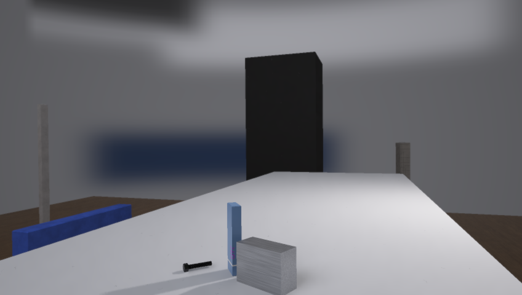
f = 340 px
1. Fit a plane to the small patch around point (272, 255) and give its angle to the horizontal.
around 90 degrees
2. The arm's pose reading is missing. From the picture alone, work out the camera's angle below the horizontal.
around 1 degree
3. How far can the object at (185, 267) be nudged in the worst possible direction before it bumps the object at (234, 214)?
around 2.2 centimeters
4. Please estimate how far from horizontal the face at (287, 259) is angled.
around 90 degrees
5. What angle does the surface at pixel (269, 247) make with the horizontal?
around 2 degrees
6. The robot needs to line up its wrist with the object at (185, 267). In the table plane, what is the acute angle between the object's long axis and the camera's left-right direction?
around 27 degrees
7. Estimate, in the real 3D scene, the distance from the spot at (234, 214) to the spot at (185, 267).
around 9.5 centimeters
